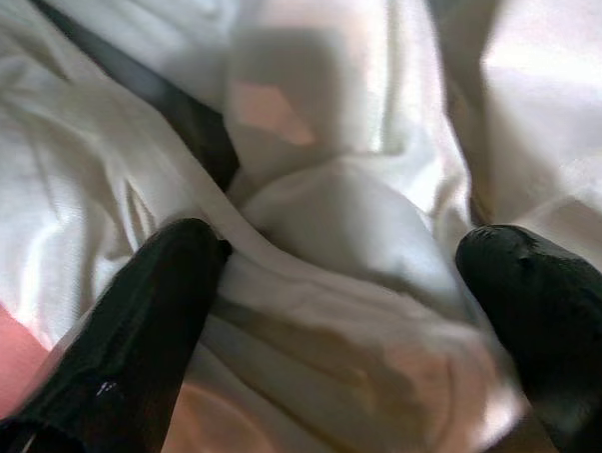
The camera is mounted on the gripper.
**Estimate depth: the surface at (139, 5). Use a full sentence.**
The camera's distance to the surface at (139, 5) comes out to 11.4 cm.

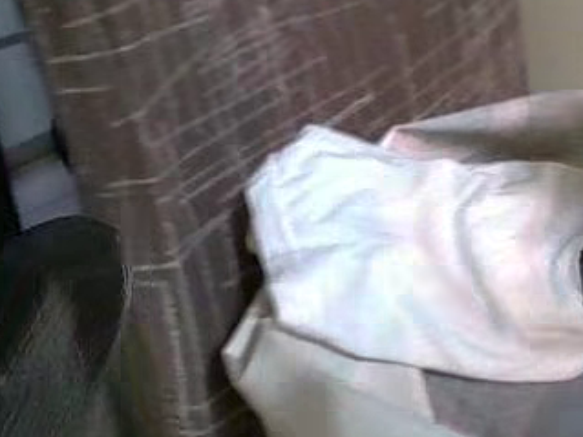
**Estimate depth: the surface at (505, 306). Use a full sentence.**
The camera's distance to the surface at (505, 306) comes out to 35.4 cm.

